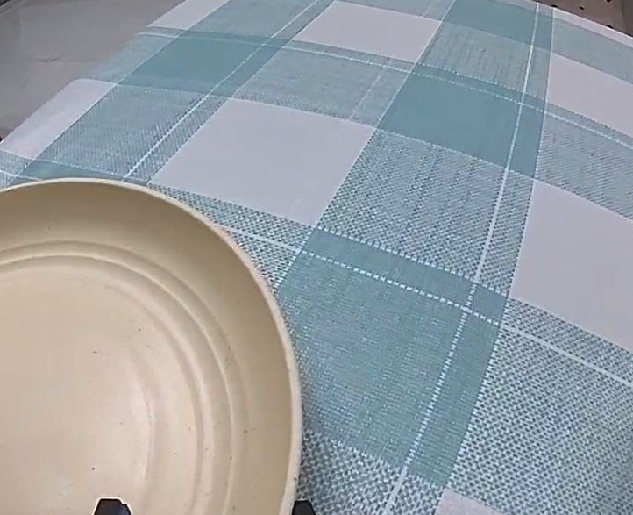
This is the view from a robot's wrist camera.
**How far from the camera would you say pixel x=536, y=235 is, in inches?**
It's roughly 7.8 in from the lens.

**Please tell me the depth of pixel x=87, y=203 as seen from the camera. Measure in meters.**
0.179 m or so.

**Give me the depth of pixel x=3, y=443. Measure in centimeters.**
Somewhere near 13.7 cm.

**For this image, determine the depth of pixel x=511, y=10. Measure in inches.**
It's roughly 14.1 in from the lens.

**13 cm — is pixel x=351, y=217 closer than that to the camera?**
no

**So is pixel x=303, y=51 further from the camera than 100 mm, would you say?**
yes

